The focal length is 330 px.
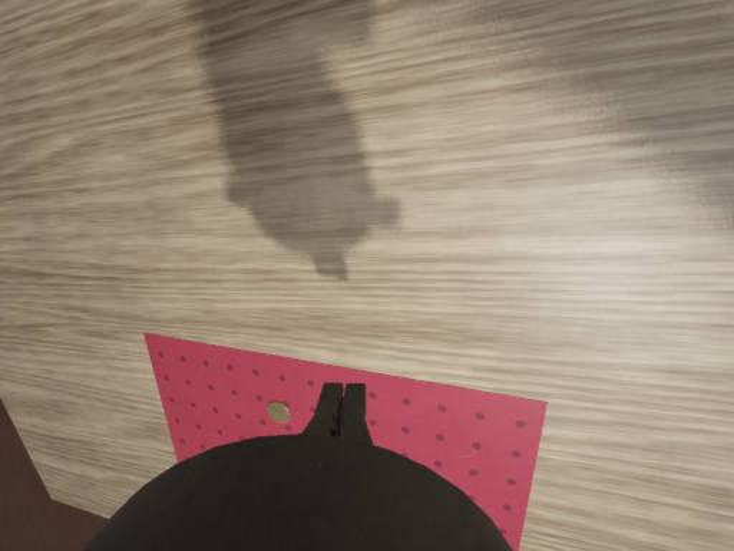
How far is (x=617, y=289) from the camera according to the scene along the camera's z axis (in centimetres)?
18.2

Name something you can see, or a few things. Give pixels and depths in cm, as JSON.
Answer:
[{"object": "coin", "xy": [278, 412], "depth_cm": 28.9}]

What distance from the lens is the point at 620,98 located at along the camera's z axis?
15.6cm

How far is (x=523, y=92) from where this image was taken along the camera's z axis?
16.7 cm

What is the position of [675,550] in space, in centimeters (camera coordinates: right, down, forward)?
(20.6, 18.3, 22.0)

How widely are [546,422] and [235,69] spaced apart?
304mm

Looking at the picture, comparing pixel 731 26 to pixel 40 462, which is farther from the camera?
pixel 40 462

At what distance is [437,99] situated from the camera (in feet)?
0.587

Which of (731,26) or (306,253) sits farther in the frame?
(306,253)

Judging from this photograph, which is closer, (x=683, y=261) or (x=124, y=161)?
(x=683, y=261)

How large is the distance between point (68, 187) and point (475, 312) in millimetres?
347

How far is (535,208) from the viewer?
0.181 metres

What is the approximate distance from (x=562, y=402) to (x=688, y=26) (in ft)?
0.660

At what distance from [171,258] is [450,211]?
0.744ft

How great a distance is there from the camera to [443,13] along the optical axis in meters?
0.166

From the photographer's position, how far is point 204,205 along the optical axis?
0.247m

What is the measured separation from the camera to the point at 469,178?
187 mm

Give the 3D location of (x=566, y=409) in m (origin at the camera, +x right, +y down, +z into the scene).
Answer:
(0.129, 0.086, 0.212)
